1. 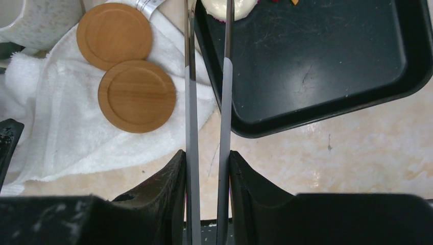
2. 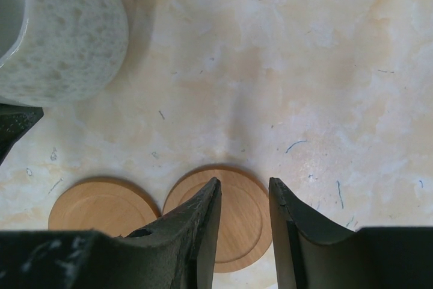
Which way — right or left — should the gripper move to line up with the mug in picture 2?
left
